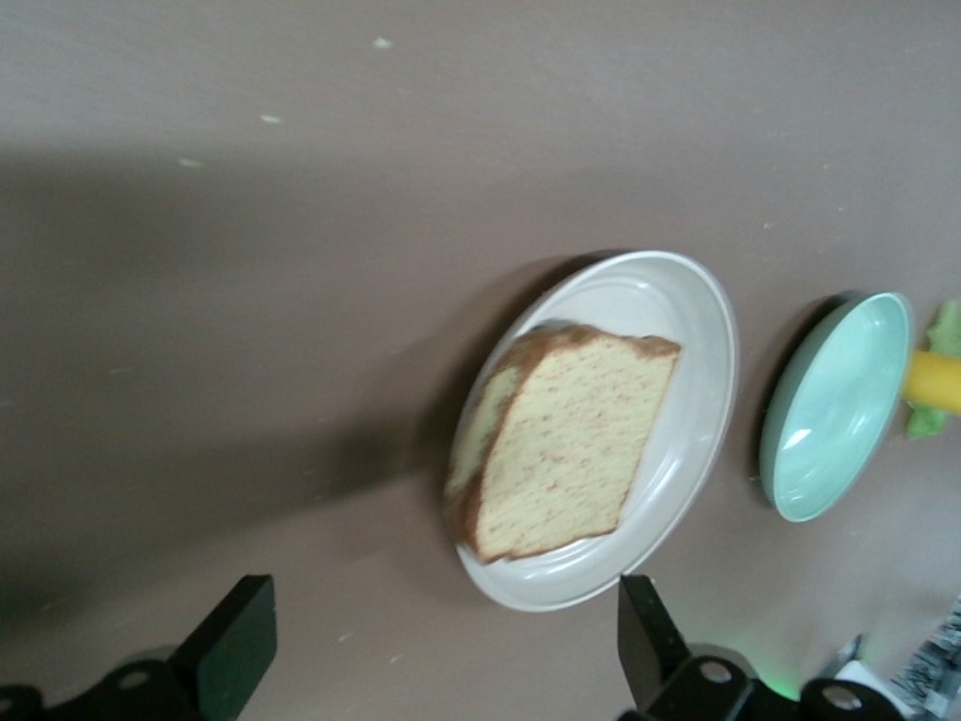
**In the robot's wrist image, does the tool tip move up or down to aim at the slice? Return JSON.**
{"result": "up"}

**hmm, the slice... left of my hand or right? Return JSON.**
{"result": "right"}

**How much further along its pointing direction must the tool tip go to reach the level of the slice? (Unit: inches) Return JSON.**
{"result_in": 3.9}

